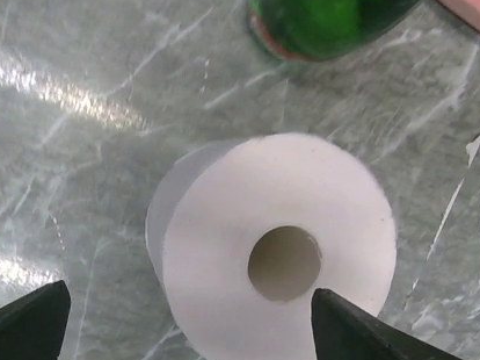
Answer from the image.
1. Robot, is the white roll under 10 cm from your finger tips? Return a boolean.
true
